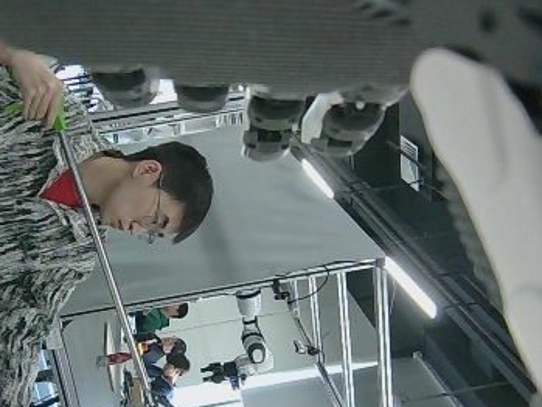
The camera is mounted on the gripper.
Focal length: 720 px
Looking through the camera, the person seen at (36, 204) is about 4.8 feet away.
The depth of point (45, 221) is 4.8 feet.
Point (42, 148) is more remote from the camera than point (104, 53) by 4.4 feet.
From where the picture was taken, point (541, 66) is about 0.3 feet away.
The camera sees point (430, 19) at a depth of 0.3 feet.
In this image, the depth of point (38, 165) is roughly 4.7 feet.
The actual distance between the person seen at (36, 204) and point (42, 148) is close to 0.4 feet.
Point (39, 196) is at a depth of 4.8 feet.
